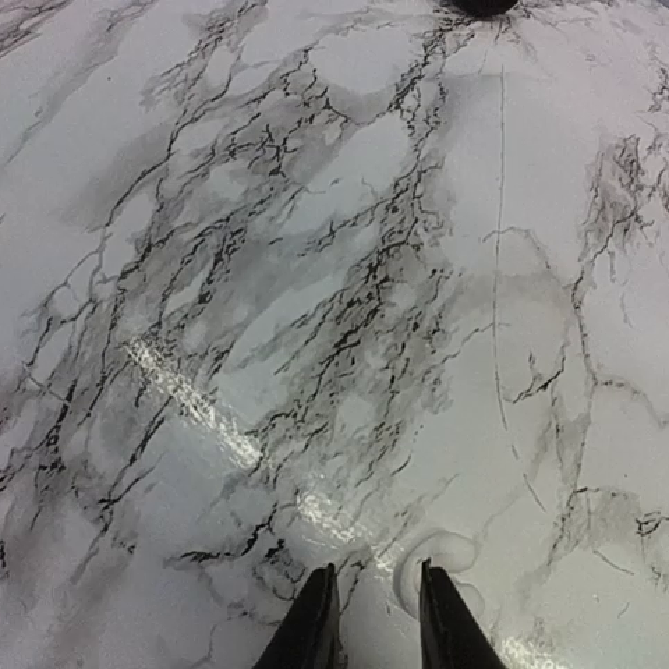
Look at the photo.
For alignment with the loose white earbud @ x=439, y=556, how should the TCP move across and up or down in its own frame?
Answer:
Right 18 mm; down 23 mm.
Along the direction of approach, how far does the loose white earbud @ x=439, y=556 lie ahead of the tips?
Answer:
28 mm.
